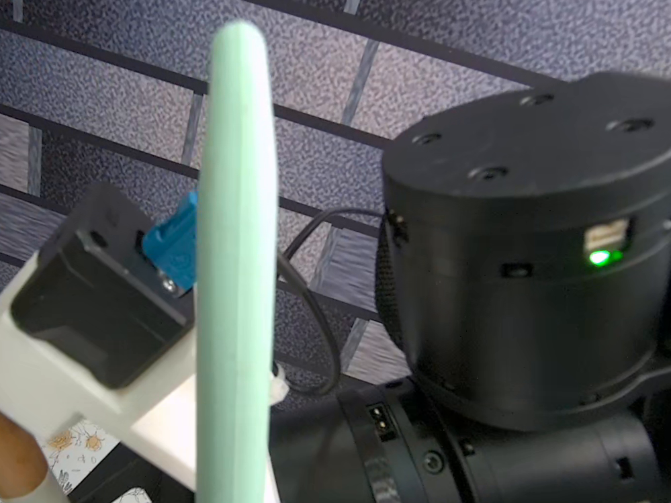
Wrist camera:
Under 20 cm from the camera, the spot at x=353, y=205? No.
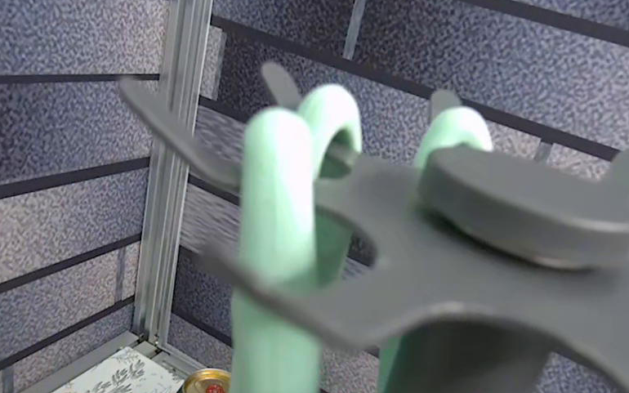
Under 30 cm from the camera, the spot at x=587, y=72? No.
